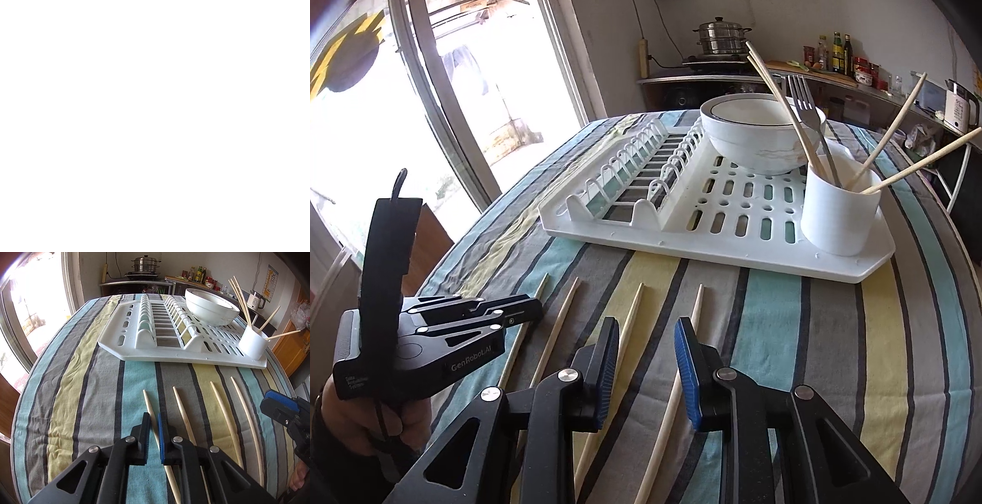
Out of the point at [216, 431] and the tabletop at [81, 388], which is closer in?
the point at [216, 431]
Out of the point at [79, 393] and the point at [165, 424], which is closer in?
the point at [165, 424]
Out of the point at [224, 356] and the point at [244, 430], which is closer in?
the point at [244, 430]
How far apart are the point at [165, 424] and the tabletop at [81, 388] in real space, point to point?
121 millimetres
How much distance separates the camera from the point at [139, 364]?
170 millimetres
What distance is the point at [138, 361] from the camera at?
173 millimetres
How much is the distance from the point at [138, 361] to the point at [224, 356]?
154 millimetres
